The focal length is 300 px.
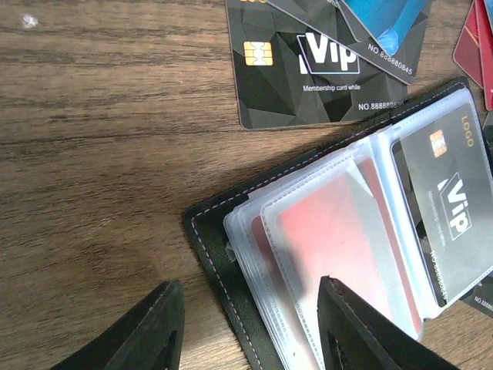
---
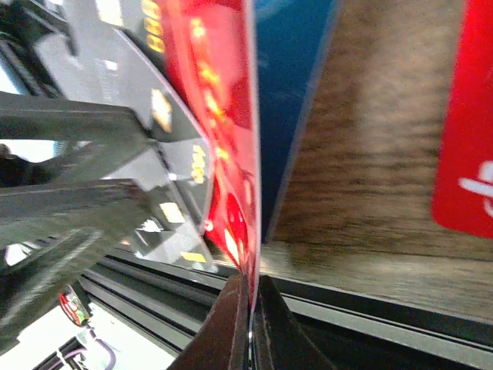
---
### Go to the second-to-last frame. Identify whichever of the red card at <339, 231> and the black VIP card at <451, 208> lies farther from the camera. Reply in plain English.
Between the red card at <339, 231> and the black VIP card at <451, 208>, the more distant from the lens is the black VIP card.

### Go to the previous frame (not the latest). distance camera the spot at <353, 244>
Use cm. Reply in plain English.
Looking through the camera, the spot at <353, 244> is about 12 cm away.

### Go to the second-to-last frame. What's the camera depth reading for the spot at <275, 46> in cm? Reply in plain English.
The z-distance from the camera to the spot at <275, 46> is 11 cm.

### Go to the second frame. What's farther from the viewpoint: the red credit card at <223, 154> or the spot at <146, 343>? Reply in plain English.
Of the red credit card at <223, 154> and the spot at <146, 343>, the one farther from the camera is the spot at <146, 343>.

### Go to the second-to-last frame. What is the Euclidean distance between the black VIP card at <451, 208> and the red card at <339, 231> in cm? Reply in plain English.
In the real scene, the black VIP card at <451, 208> and the red card at <339, 231> are separated by 7 cm, point to point.

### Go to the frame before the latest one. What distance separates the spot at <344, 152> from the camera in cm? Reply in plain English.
From the lens, the spot at <344, 152> is about 12 cm away.

